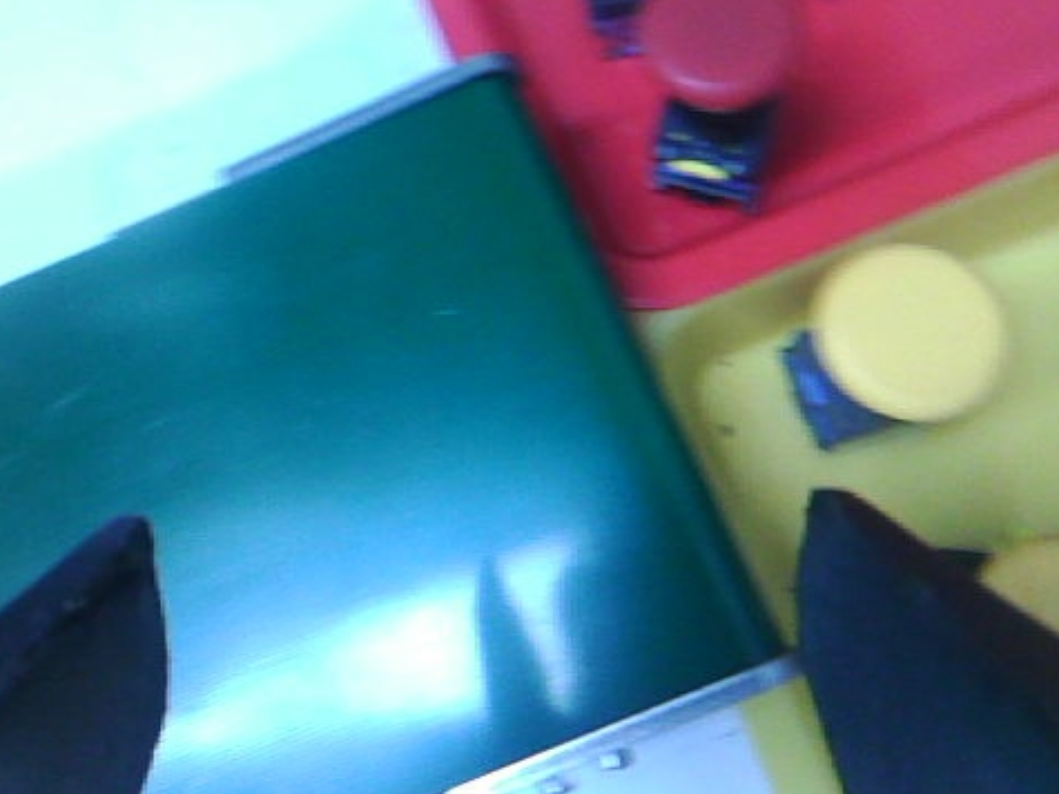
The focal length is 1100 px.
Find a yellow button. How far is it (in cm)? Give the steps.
Pixel: (908, 326)
Endpoints: (909, 244), (909, 420)
Span in pixels = 420 − 244 = 176 px
Real span ≈ 3.8 cm
Distance = focal length × real span ÷ span in pixels = 1100 × 3.8 ÷ 176 = 23.8 cm
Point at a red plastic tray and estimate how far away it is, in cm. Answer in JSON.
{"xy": [1026, 34], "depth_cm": 32.5}
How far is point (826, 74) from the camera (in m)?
0.332
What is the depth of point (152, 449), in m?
0.261
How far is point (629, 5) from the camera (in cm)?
31.5
